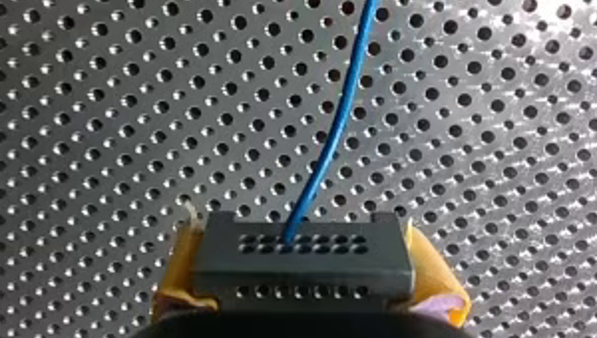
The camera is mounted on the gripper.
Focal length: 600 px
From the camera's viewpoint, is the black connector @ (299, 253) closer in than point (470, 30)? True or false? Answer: true
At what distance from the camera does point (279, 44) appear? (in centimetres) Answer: 35.2
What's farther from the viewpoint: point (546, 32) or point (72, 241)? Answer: point (72, 241)
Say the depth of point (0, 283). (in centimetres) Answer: 42.2
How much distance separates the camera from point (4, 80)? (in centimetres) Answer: 36.7
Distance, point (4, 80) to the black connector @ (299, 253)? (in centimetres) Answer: 31.8
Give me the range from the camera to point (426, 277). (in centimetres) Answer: 11.9
